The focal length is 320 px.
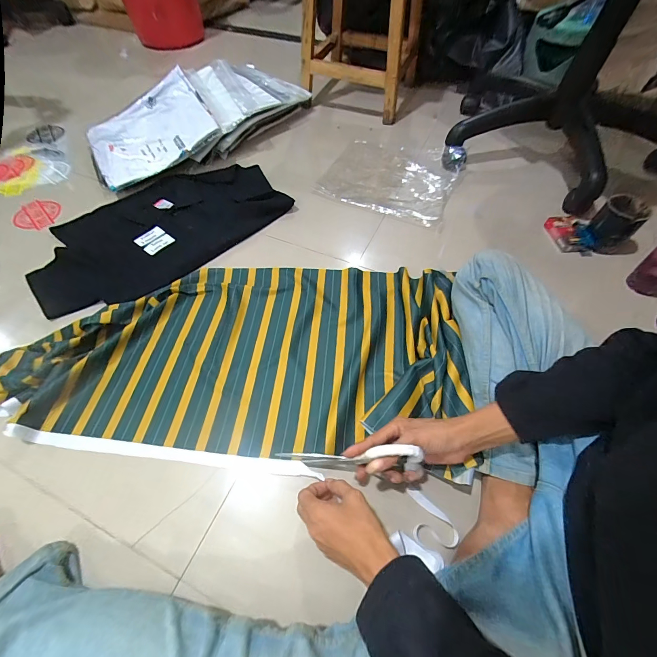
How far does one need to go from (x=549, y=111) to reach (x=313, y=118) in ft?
2.191

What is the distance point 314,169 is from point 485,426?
82.3cm

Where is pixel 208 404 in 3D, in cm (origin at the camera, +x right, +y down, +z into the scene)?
(-20.0, 12.7, 53.4)

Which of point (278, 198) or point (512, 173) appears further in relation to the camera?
point (512, 173)

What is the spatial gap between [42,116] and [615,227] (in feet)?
5.516

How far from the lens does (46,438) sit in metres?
0.494

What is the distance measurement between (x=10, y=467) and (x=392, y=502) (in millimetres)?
566

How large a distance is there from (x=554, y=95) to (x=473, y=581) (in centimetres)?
108.9

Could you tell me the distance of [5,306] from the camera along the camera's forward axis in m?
0.652

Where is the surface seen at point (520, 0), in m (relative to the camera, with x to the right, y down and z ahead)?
(0.795, -1.359, 1.327)

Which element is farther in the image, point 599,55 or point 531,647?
point 599,55

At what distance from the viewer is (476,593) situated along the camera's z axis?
0.335 m

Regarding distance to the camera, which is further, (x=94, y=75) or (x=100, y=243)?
(x=94, y=75)

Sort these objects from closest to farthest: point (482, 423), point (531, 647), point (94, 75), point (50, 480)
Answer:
point (531, 647), point (482, 423), point (50, 480), point (94, 75)

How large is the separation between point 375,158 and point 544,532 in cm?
90.0

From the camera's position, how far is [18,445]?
1.610ft

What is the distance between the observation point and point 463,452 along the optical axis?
1.337 feet

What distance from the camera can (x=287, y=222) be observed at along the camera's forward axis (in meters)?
0.772

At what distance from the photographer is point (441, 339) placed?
546mm

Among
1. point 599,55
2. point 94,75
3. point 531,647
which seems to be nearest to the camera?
point 531,647

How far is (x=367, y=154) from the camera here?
0.913 metres

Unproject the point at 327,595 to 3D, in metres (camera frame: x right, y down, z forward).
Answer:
(-0.002, 0.331, 0.397)

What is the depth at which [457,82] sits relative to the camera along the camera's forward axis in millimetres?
1141
